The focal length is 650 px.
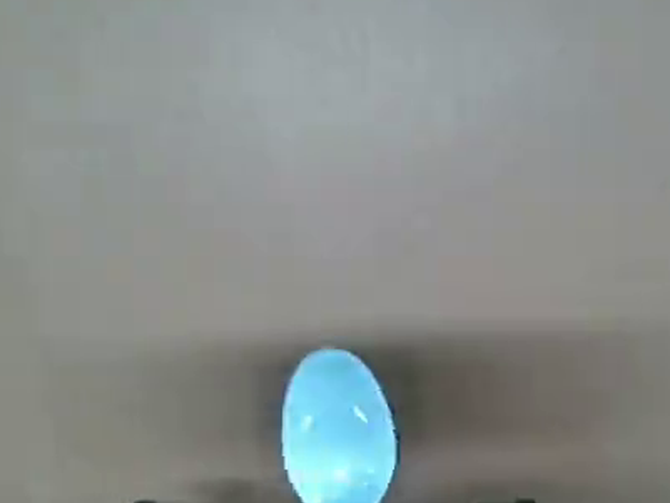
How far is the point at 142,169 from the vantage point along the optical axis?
19.4cm

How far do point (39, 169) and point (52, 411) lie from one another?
0.239 feet

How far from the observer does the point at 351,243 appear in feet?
0.623

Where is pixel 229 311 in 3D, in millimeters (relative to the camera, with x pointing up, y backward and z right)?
(-18, -194, -31)

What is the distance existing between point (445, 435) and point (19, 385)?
0.131 metres

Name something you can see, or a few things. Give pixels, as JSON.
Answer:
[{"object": "blue spoon", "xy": [338, 462]}]

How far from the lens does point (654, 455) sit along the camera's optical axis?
185 mm

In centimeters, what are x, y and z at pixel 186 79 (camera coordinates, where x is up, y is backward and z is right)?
(4.8, -19.2, -4.2)

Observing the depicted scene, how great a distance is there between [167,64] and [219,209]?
4.3cm

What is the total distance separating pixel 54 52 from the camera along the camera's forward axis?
7.68 inches

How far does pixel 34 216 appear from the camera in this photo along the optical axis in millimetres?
197

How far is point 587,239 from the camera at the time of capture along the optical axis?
0.184 m

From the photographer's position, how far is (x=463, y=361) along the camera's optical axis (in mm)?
189

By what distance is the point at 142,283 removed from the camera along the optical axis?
0.196m
